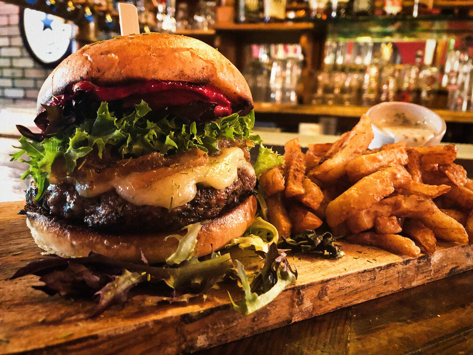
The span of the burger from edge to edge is 12.1 cm.
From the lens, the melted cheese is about 23.4 cm away.
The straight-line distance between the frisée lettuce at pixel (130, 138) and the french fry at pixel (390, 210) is 14.8 cm.
